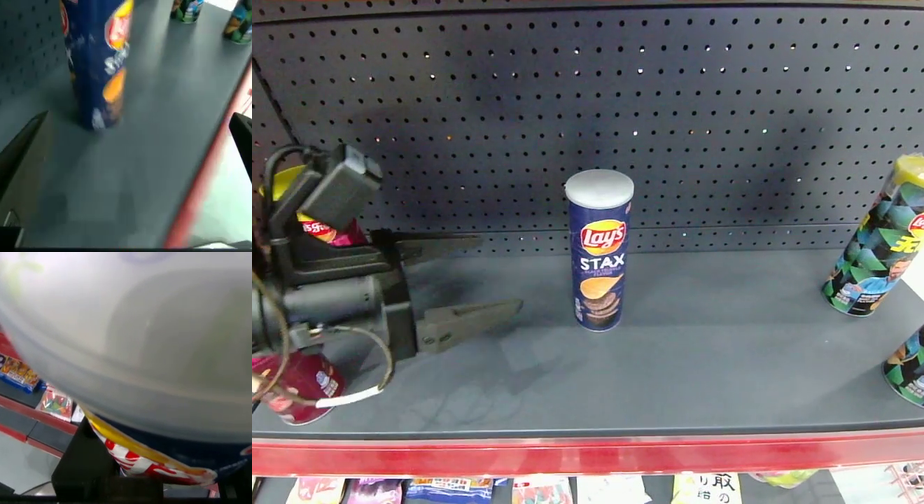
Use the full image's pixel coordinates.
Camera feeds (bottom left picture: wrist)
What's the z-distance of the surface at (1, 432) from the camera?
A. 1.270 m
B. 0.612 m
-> A
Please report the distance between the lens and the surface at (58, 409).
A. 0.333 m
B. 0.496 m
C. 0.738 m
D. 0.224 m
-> C
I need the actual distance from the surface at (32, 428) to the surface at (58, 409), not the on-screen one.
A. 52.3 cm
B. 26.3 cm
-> A
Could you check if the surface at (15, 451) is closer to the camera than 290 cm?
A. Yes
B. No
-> A
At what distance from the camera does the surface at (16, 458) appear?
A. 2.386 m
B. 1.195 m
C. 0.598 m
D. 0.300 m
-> B
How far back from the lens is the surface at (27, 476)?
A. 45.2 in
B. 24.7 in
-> A
